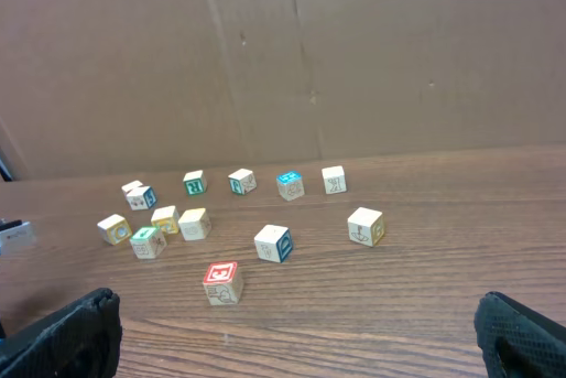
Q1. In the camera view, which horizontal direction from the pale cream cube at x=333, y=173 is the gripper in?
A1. Left

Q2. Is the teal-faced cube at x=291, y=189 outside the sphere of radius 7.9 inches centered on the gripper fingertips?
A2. Yes

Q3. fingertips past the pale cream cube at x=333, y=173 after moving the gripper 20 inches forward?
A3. Yes

